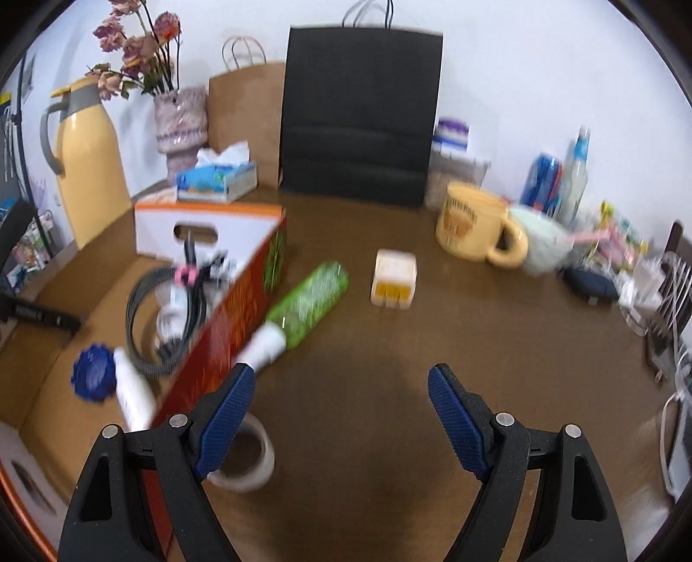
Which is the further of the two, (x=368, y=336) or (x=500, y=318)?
(x=500, y=318)

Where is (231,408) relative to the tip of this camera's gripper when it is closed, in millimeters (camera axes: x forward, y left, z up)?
(-46, 41, -5)

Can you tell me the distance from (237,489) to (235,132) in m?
0.575

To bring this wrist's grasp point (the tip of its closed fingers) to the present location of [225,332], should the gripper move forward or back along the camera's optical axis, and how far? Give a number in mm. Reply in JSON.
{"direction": "forward", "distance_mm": 28}

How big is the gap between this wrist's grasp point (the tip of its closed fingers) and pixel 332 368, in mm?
72

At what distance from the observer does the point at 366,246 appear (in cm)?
33.4

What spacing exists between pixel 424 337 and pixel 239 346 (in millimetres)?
154

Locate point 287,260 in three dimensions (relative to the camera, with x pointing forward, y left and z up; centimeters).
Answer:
(30.1, 6.3, 3.8)

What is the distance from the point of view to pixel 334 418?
0.547 feet

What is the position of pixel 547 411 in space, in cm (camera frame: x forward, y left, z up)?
(16.3, -18.0, -10.3)

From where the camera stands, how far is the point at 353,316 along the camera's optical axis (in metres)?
0.240

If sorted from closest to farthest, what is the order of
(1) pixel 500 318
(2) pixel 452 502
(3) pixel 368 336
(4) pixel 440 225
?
(2) pixel 452 502 < (3) pixel 368 336 < (1) pixel 500 318 < (4) pixel 440 225

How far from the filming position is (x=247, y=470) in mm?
132

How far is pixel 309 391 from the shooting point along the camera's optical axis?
0.181m

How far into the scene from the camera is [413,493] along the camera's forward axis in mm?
127

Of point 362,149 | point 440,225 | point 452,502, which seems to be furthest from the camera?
point 362,149

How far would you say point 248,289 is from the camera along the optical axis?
0.183 m

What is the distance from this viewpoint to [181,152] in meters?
0.451

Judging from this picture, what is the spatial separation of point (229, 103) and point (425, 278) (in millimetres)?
512

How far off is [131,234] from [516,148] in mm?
689

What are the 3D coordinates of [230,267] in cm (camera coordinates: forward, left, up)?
(21.4, 9.5, 2.2)

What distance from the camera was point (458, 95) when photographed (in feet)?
1.211

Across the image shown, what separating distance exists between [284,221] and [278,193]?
0.876ft

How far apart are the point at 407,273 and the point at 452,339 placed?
0.073m

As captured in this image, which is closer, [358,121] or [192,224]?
[192,224]

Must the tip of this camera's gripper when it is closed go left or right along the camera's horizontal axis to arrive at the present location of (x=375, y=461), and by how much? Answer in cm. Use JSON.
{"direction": "right", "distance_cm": 2.0}

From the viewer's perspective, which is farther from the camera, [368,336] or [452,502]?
[368,336]
